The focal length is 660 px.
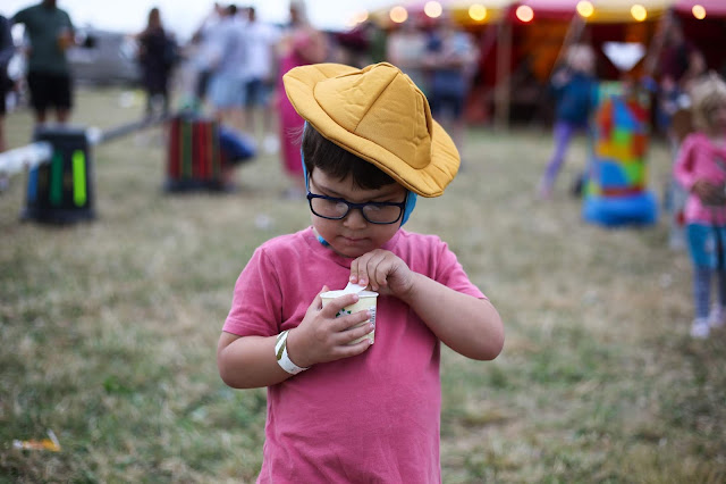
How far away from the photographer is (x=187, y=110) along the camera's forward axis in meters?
7.43

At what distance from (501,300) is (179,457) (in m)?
2.41

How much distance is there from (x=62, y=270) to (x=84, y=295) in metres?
0.52

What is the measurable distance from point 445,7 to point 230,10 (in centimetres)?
707

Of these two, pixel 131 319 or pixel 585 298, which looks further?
pixel 585 298

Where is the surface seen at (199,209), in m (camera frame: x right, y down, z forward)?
(-1.61, -0.32, 6.45)

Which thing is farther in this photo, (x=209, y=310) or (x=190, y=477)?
(x=209, y=310)

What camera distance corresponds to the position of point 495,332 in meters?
1.52

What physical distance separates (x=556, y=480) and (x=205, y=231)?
3894mm

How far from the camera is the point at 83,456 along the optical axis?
236cm

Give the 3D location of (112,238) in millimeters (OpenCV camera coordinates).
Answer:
(-1961, -31, 5156)

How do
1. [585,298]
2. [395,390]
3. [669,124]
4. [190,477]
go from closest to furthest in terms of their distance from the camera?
[395,390]
[190,477]
[585,298]
[669,124]

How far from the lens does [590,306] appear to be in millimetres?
4219

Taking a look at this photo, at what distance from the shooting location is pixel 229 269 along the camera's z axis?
14.8ft

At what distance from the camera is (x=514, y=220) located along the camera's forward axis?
652 centimetres

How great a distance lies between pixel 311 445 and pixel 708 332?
10.1ft

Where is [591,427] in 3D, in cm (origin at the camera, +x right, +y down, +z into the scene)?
(96, 78, 276)

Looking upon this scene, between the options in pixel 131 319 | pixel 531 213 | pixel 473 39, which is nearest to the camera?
pixel 131 319

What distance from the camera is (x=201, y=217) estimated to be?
6.10 meters

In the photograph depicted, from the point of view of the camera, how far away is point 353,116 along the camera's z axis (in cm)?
134

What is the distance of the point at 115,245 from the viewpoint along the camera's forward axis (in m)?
4.92

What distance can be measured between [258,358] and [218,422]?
4.63 feet

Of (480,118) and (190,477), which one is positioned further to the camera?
(480,118)
